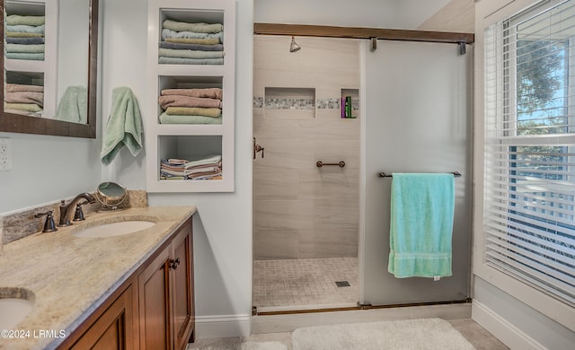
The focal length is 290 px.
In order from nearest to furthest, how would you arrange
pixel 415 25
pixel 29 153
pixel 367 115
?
1. pixel 29 153
2. pixel 367 115
3. pixel 415 25

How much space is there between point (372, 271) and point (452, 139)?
1.10 metres

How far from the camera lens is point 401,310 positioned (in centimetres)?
202

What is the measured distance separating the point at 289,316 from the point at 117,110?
1.67 meters

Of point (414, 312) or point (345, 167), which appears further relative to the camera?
point (345, 167)

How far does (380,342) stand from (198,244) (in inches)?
50.4

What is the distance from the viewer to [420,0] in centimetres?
265

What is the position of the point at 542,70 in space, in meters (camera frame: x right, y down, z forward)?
(1.37, -0.56, 1.54)

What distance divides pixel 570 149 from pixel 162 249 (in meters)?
1.97

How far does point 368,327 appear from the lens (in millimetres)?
1924

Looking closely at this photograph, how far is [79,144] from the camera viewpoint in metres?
1.56

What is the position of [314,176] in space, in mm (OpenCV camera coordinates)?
(294, 14, 3078)

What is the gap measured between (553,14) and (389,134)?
39.0 inches

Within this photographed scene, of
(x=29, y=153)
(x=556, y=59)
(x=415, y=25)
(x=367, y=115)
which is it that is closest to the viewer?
(x=29, y=153)

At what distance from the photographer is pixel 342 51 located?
3.01 meters

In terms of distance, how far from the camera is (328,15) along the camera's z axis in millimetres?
2975

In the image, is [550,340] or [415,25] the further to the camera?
[415,25]

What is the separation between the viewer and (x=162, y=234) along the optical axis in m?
1.15

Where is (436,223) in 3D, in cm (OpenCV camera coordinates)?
(102, 34, 197)

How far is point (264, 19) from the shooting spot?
9.54 ft

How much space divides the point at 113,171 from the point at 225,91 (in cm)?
85

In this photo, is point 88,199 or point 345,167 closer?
point 88,199

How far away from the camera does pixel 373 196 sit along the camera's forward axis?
2016mm
